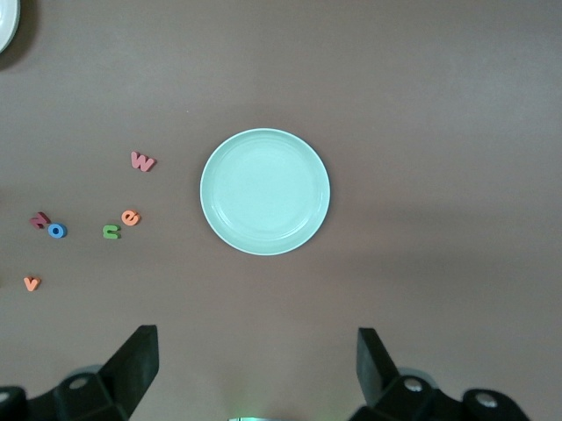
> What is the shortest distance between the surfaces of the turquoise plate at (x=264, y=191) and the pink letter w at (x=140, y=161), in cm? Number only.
8
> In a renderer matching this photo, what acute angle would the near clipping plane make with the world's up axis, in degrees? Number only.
76
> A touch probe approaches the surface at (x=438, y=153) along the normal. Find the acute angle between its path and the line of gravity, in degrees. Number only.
0
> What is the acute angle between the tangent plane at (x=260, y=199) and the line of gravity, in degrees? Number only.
89
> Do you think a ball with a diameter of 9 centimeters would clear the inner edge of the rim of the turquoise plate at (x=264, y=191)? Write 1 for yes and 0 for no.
1
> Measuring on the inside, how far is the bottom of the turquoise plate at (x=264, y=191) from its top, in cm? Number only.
2
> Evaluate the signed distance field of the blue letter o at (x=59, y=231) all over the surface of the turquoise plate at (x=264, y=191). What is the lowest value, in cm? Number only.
24
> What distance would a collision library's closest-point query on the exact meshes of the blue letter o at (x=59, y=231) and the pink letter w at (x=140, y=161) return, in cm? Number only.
16
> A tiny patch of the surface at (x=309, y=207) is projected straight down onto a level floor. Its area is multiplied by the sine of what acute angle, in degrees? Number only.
70
